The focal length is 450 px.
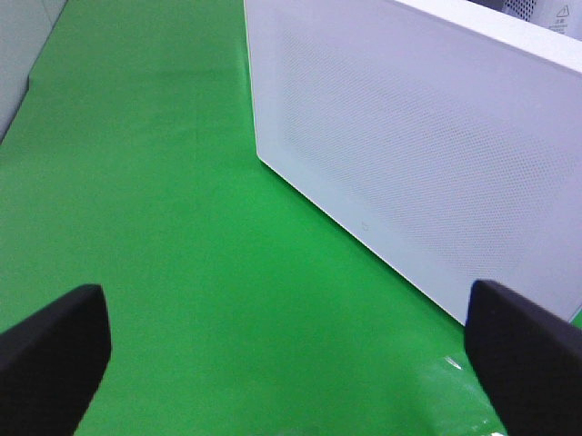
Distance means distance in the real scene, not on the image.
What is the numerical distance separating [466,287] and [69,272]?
0.373 m

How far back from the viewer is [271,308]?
0.421 metres

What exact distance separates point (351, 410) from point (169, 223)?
265mm

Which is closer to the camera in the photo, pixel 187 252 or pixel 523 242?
pixel 523 242

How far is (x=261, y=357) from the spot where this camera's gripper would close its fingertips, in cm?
28.9

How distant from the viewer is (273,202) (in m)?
0.512

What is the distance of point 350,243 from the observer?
0.470m

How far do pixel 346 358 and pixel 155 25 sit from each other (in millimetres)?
674

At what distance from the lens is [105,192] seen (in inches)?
20.77

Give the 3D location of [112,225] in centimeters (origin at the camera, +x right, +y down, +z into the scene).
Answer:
(-19.3, 3.0, 49.3)

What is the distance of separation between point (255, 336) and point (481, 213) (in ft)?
0.712

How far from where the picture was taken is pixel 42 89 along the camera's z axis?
26.62 inches

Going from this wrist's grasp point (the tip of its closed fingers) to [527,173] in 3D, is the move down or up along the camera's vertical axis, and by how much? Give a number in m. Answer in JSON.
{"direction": "up", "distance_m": 0.046}

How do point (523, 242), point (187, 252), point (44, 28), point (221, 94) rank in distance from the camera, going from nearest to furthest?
point (523, 242) < point (187, 252) < point (221, 94) < point (44, 28)

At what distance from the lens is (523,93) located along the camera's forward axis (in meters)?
0.246

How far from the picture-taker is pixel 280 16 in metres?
0.377

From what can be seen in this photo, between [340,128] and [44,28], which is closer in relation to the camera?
[340,128]

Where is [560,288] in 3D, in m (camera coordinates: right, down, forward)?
(0.175, 0.058, 0.293)

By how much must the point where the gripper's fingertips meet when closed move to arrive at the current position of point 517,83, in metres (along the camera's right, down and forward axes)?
(0.124, -0.094, 0.124)

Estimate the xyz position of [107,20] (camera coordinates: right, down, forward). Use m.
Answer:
(-0.330, -0.323, 0.823)

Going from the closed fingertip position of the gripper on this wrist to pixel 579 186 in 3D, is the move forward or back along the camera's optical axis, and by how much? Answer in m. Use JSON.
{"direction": "forward", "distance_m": 0.127}

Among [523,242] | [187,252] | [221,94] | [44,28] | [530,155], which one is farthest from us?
[44,28]

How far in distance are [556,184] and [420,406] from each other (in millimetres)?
205

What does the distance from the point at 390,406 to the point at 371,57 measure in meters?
0.269

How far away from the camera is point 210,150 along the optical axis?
57.5 centimetres

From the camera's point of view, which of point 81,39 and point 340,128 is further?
point 81,39

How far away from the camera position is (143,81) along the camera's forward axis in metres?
0.685
